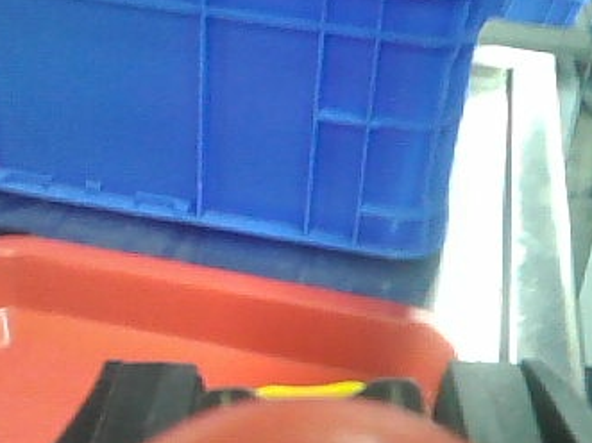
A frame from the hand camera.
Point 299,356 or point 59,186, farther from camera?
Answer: Point 59,186
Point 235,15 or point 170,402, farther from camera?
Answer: Point 235,15
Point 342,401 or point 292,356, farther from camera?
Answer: Point 292,356
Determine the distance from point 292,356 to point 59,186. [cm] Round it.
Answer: 20 cm
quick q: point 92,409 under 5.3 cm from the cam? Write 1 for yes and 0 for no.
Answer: 0
